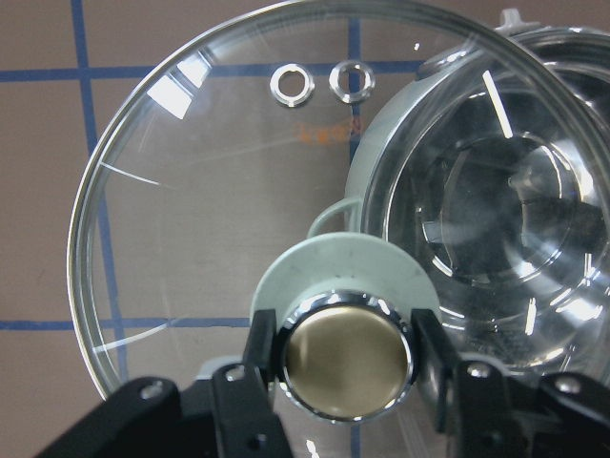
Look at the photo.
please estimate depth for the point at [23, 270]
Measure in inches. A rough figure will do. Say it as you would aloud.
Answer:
Seventeen inches
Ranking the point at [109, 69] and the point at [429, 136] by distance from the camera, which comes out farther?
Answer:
The point at [109, 69]
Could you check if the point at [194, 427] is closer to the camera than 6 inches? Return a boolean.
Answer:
True
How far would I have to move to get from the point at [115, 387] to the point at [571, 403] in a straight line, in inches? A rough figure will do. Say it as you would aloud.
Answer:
Eight inches
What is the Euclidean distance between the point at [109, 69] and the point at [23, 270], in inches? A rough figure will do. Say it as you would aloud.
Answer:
Eight inches
